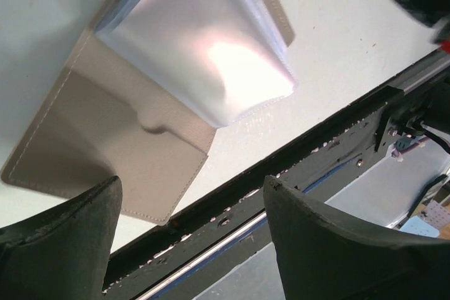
gripper advance to level with the card holder at (115, 144) (m) ... 0.022
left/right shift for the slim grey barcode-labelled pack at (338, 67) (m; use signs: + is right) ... Not in frame.
